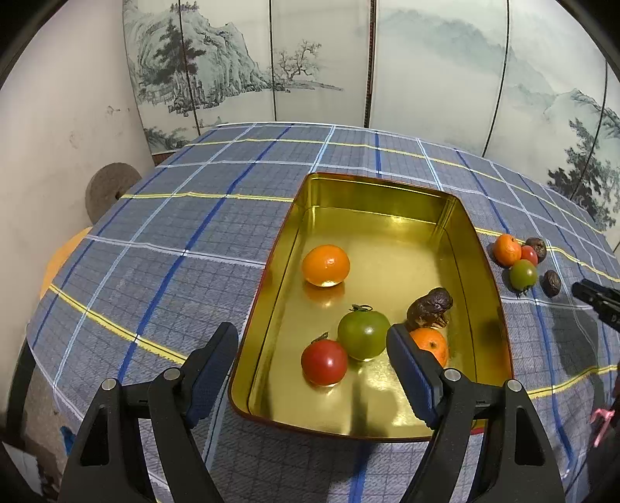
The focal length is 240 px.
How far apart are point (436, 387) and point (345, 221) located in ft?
0.718

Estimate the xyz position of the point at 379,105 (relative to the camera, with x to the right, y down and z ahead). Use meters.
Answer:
(0.249, -0.567, 0.706)

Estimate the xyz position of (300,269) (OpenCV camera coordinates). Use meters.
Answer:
(-0.009, 0.008, 0.219)

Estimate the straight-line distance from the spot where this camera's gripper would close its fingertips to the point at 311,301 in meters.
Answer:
0.068

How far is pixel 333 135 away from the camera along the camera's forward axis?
0.468 metres

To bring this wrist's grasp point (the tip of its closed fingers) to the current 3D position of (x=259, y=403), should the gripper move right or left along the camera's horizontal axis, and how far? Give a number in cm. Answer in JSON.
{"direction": "left", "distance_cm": 3.6}

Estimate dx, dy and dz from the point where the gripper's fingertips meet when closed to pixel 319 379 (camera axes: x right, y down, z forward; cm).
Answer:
(0.6, 4.0, 0.6)

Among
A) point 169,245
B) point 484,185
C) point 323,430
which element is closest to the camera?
point 323,430

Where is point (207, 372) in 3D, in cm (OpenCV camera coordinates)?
(-3.8, 4.1, 7.5)

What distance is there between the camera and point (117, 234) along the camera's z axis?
0.869 feet

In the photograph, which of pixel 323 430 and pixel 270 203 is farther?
pixel 270 203

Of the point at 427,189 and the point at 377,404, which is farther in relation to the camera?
the point at 427,189

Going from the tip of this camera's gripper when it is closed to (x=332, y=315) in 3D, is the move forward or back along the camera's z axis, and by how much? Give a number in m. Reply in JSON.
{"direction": "forward", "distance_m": 0.059}

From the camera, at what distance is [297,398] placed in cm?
14.5

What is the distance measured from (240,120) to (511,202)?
1.226 meters

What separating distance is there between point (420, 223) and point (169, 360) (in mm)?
299

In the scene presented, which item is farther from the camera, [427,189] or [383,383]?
[427,189]

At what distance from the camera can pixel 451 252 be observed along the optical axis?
0.233 metres

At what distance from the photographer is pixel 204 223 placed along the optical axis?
0.886 feet

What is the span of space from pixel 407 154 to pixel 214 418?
0.500 m

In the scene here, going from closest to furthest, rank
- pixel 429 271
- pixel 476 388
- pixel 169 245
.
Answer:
pixel 476 388
pixel 429 271
pixel 169 245

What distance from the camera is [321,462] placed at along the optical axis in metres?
0.114

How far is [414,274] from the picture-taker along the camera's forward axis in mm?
215

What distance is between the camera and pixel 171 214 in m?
0.288

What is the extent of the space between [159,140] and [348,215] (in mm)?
1609

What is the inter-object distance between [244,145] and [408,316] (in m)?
0.440

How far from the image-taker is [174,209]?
0.966 feet
